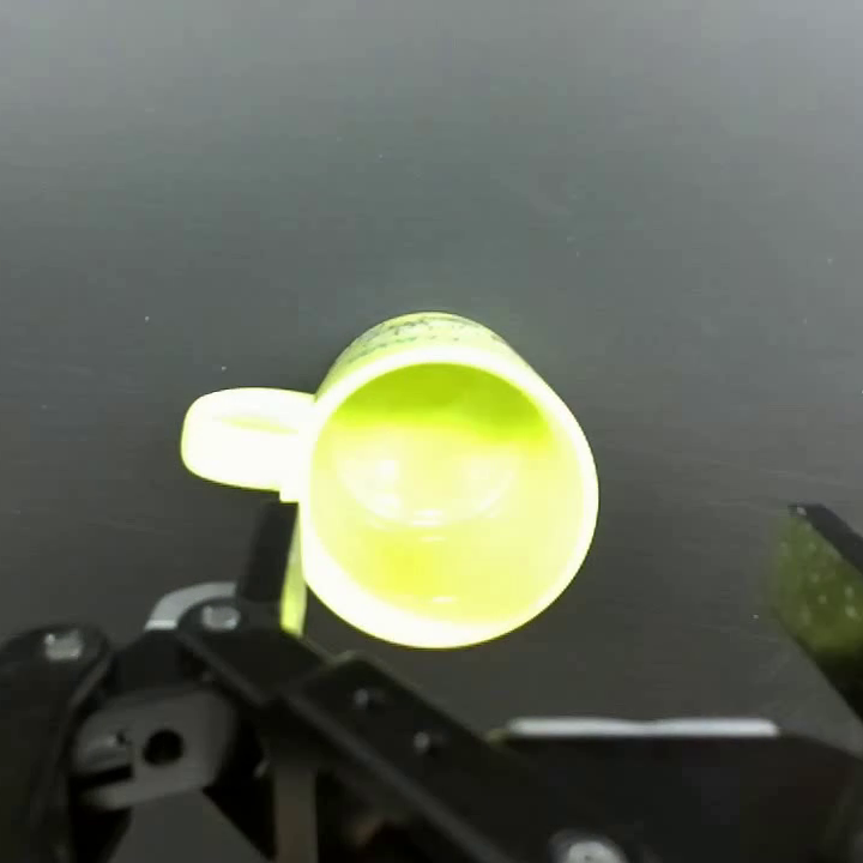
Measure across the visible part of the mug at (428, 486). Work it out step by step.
Actual size ≈ 8.5 cm
Edge pixels: (323, 382), (548, 605)
Apparent size = √((548 - 323)² + (605 - 382)²) = 317 px
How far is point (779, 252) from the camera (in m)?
0.311
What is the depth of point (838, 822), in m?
0.074
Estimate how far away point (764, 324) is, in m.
0.318
